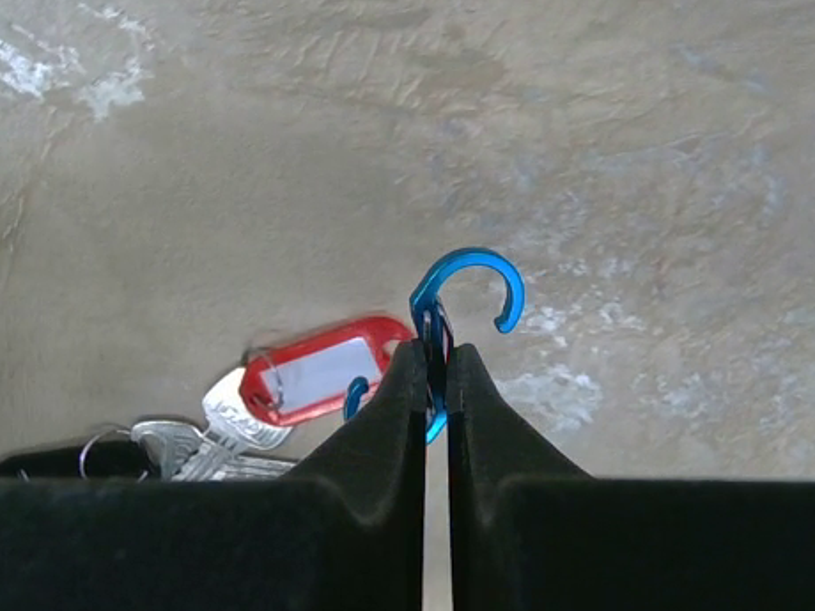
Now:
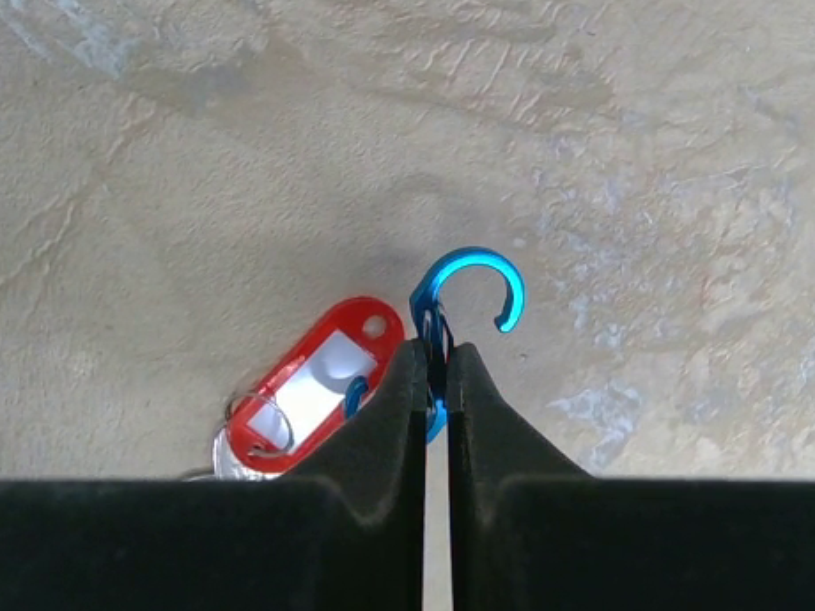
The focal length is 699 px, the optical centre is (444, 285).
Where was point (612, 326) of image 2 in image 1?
[546, 310]
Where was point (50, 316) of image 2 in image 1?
[19, 284]
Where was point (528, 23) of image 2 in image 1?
[398, 9]
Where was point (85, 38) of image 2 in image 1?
[11, 67]
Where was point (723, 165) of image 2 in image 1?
[665, 136]
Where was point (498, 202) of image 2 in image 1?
[393, 185]
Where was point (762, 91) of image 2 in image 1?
[706, 49]
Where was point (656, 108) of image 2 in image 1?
[563, 80]
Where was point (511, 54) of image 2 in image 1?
[383, 41]
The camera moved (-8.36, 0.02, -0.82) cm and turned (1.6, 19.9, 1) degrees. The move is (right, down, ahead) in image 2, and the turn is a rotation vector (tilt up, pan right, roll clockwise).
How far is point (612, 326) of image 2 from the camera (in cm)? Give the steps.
Same point in image 1: (546, 310)
Lens distortion: small
With the camera's turn undone = (546, 310) rotated by (-1.6, -19.9, -1) degrees = (301, 330)
Parallax in x = 301 - 612 = -311 px
Pixels from centre = 301 - 444 = -143 px
Depth = (focal length · move right - pixels from centre · move ahead) / parallax = (699 · (-8.36) - (-143) · (-0.82)) / (-311) = (-5843.64 - 117.26) / (-311) = -5960.9 / (-311) = 19.2 cm
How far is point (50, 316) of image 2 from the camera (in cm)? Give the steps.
Same point in image 1: (19, 284)
Lens distortion: small
With the camera's turn undone = (19, 284) rotated by (-1.6, -19.9, -1) degrees = (-426, 320)
Parallax in x = -426 - 50 = -476 px
Pixels from centre = -426 - 444 = -870 px
Depth = (focal length · move right - pixels from centre · move ahead) / parallax = (699 · (-8.36) - (-870) · (-0.82)) / (-476) = (-5843.64 - 713.4) / (-476) = -6557.04 / (-476) = 13.8 cm
